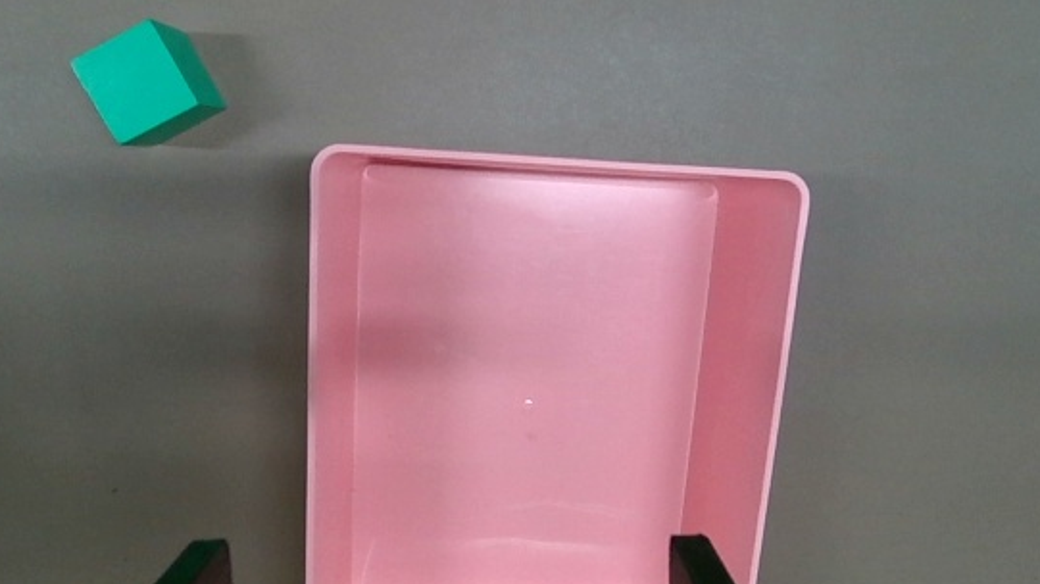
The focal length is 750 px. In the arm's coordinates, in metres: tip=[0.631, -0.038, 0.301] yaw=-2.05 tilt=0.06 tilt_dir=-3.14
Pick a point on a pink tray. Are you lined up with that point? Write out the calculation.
Pink tray: pixel (548, 339)
Spot straight below the gripper: (463, 289)
Gap right in the image ≈ 0.052 m
Gap up in the image ≈ -0.033 m
Image right, in the arm's axes = (cos(yaw), sin(yaw)) = (cos(-2.05), sin(-2.05)) = (-0.461, -0.887)
Image up, in the arm's axes = (-sin(yaw), cos(yaw)) = (0.887, -0.461)
Move = gap right · image right + gap up · image up = 0.052 · (-0.461, -0.887) + (-0.033) · (0.887, -0.461) = (-0.053, -0.031) m
New position = tip + move = (0.631, -0.038) + (-0.053, -0.031) = (0.578, -0.069) m
Length of the move = √((-0.053)² + (-0.031)²) = 0.061 m
Lined up (within 0.02 m)? 0.061 ≥ 0.02, so no
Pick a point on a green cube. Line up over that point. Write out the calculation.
Green cube: pixel (147, 81)
Spot straight below the gripper: (463, 289)
Gap right in the image ≈ -0.163 m
Gap up in the image ≈ 0.123 m
Image right, in the arm's axes = (cos(yaw), sin(yaw)) = (cos(-2.05), sin(-2.05)) = (-0.461, -0.887)
Image up, in the arm's axes = (-sin(yaw), cos(yaw)) = (0.887, -0.461)
Move = gap right · image right + gap up · image up = -0.163 · (-0.461, -0.887) + 0.123 · (0.887, -0.461) = (0.184, 0.088) m
New position = tip + move = (0.631, -0.038) + (0.184, 0.088) = (0.815, 0.050) m
Length of the move = √(0.184² + 0.088²) = 0.204 m
Lined up before the move (within 0.02 m)? 0.204 ≥ 0.02, so no
